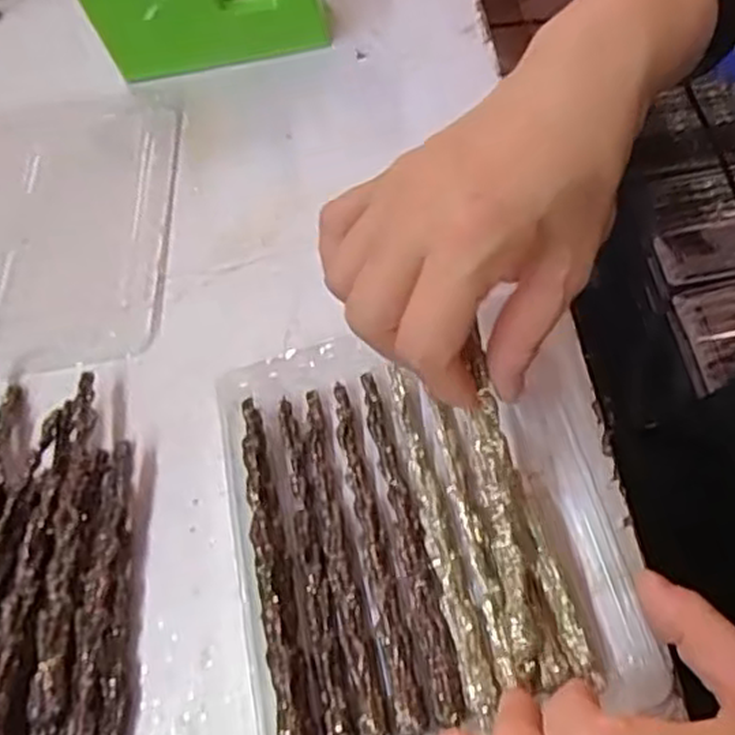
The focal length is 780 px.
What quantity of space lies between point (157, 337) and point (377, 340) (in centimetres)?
15.8

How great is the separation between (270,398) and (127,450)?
68mm

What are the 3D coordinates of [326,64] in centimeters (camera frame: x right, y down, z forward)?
(-2.1, -18.7, 49.0)

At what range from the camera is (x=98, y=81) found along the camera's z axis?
0.503 meters

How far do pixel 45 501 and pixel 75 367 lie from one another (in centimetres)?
8.0

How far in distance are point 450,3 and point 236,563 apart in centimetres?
37.0

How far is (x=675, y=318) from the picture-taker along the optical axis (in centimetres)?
72.9

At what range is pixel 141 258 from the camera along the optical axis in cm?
43.4

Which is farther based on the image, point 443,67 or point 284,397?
point 443,67

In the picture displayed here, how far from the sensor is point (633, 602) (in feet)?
0.928

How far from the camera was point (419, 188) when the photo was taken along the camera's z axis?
272 mm

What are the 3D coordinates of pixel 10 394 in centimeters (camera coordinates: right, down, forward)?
(-16.2, 1.2, 39.9)

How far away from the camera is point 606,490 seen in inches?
12.29

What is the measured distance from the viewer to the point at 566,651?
0.275 metres

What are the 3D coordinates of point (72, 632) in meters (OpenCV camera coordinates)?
(-0.106, 0.098, 0.314)

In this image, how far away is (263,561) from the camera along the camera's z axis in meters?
0.309

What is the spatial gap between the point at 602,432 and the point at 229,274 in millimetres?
207

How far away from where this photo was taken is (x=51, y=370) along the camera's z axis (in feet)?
1.331

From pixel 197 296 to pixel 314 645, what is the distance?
0.191 m
